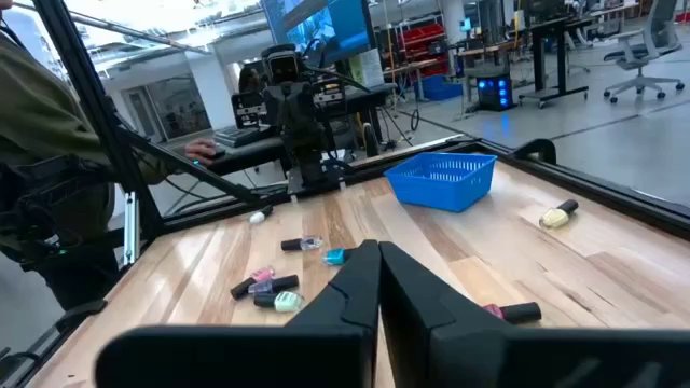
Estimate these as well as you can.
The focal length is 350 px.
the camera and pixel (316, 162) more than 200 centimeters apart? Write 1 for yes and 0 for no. 0
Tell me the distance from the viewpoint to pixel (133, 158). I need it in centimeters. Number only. 69.2
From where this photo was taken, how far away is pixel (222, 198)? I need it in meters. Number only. 0.824
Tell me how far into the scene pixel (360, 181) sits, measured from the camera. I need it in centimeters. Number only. 76.2
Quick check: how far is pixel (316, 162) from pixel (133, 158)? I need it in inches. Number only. 14.4
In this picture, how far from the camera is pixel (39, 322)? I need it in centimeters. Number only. 229.8
